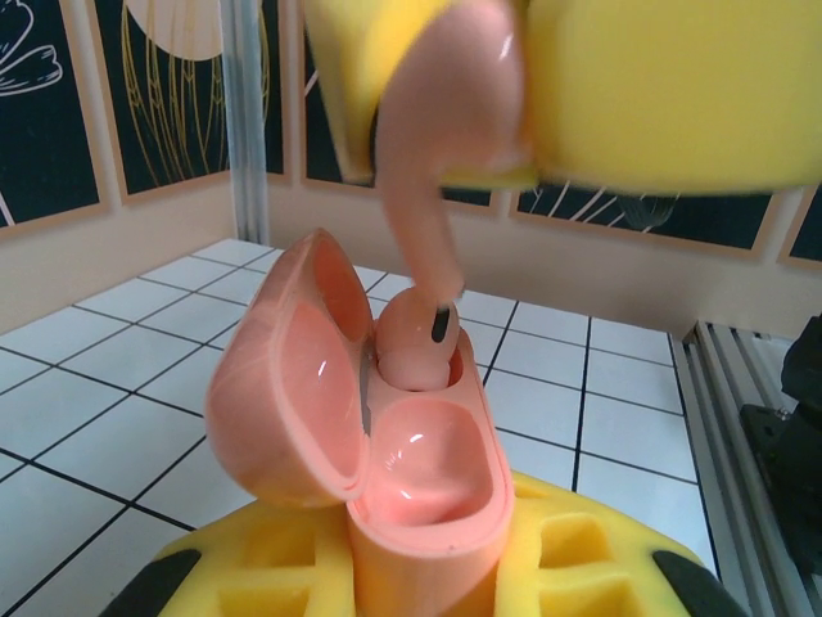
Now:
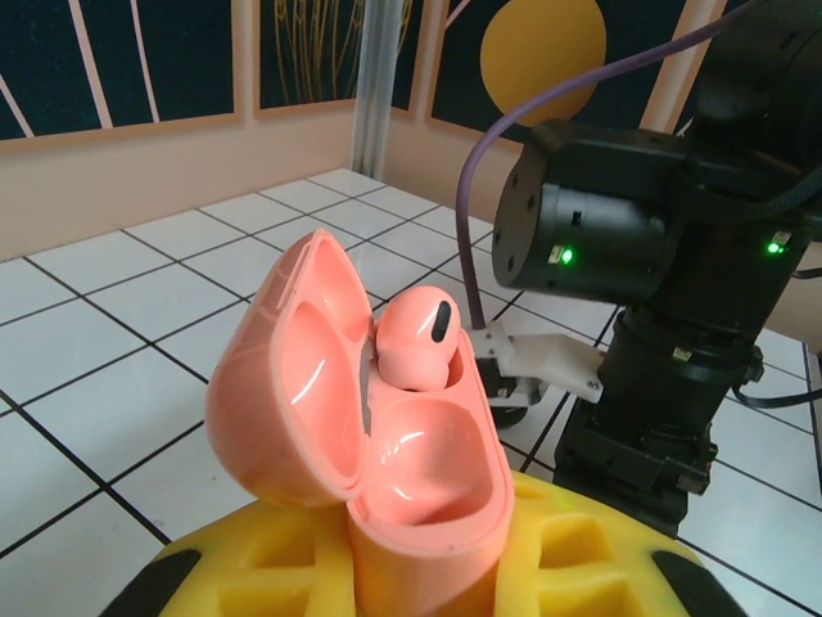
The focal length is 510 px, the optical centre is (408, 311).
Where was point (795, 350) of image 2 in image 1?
[662, 341]
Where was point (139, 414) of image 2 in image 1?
[19, 543]
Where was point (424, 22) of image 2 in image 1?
[284, 91]
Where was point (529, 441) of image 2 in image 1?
hidden
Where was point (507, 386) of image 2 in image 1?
hidden
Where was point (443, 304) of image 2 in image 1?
moved
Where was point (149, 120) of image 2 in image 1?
[4, 223]
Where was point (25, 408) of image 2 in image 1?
out of view
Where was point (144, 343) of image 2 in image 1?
[22, 462]
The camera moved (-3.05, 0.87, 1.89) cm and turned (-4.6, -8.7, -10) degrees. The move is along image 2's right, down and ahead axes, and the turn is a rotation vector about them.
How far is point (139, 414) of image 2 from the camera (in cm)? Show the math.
In image 1: (19, 543)
Lens distortion: small
With the camera's turn undone = (19, 543) rotated by (4.6, 8.7, 10) degrees = (111, 420)
Shift in x = 111 - 139 = -28 px
Pixels from centre = 111 - 408 = -297 px
Depth = (focal length · move right - pixels from centre · move ahead) / shift = (510 · (-3.05) - (-297) · 1.89) / (-28) = (-1555.5 - (-561.33)) / (-28) = -994.17 / (-28) = 35.5 cm
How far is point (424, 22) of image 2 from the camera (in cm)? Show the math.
In image 1: (284, 91)
Lens distortion: small
With the camera's turn undone = (284, 91) rotated by (4.6, 8.7, 10) degrees = (404, 34)
Shift in x = 404 - 424 = -20 px
Pixels from centre = 404 - 408 = -4 px
Depth = (focal length · move right - pixels from centre · move ahead) / shift = (510 · (-3.05) - (-4) · 1.89) / (-20) = (-1555.5 - (-7.56)) / (-20) = -1547.94 / (-20) = 77.4 cm
